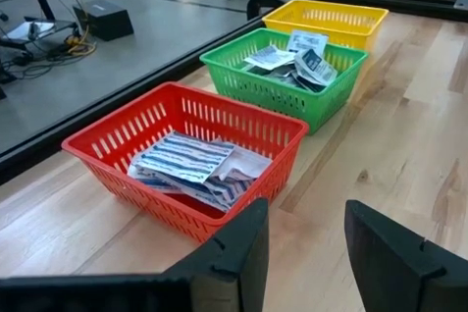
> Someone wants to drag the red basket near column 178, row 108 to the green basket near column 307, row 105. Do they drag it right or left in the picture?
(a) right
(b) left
a
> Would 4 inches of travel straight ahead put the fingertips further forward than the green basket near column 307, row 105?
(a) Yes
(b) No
b
